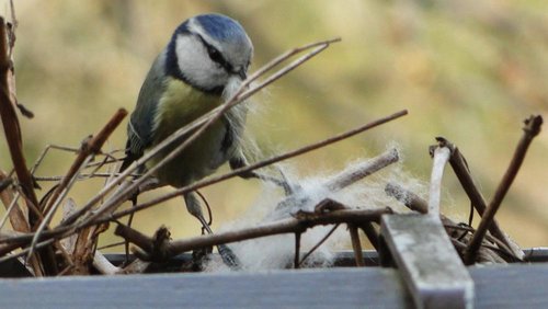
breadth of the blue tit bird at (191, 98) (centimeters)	5.9
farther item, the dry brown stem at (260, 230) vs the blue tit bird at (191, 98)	blue tit bird
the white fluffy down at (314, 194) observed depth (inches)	29.6
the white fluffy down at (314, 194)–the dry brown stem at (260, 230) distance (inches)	3.5
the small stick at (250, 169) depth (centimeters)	66.6
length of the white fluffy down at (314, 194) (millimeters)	97
